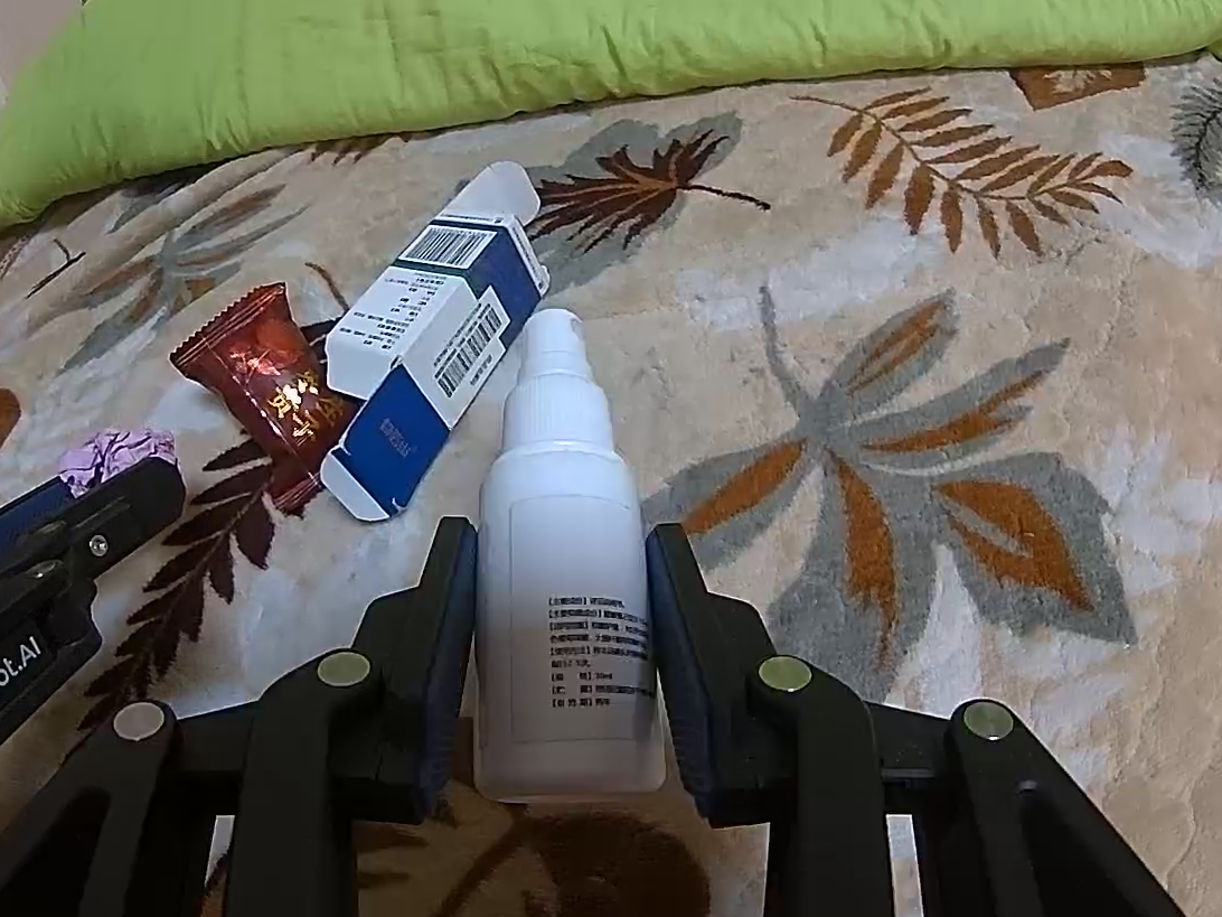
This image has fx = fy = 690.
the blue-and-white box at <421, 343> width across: 52 mm
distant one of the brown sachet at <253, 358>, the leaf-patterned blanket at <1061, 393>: the brown sachet
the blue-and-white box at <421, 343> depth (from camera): 214 mm
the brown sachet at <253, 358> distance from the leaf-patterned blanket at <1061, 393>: 268 mm
